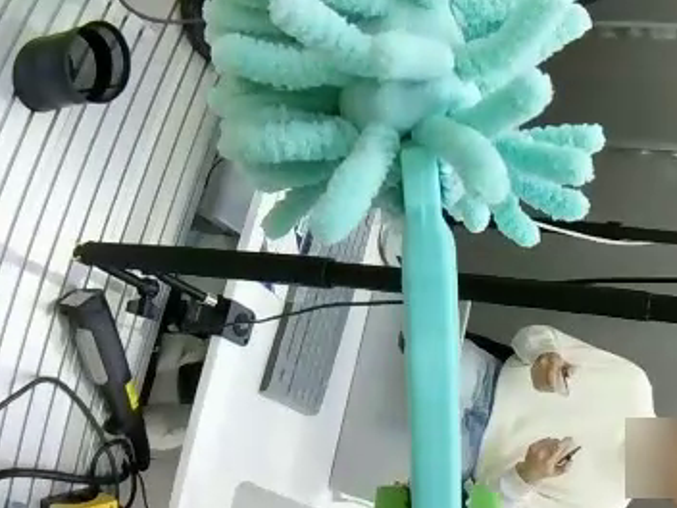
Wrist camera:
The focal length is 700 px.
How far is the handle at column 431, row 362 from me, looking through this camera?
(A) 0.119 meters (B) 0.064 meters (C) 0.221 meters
(A)
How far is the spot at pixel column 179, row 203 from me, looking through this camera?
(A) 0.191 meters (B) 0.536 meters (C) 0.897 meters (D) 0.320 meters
(C)
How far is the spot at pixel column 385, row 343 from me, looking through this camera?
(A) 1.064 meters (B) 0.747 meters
(A)
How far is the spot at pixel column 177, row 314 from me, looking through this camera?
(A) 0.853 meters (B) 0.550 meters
(A)
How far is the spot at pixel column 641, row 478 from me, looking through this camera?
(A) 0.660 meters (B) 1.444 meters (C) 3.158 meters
(B)
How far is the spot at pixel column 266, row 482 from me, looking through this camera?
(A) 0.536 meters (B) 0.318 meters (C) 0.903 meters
(C)
